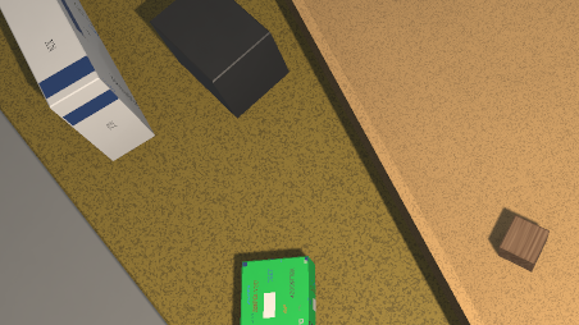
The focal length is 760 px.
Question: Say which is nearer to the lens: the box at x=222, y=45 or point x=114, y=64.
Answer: The box at x=222, y=45 is in front.

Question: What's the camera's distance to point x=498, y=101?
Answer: 55.0 centimeters from the camera.

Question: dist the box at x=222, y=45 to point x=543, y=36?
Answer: About 24.4 centimeters apart.

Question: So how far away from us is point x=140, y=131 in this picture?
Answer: That's 59.5 centimeters.

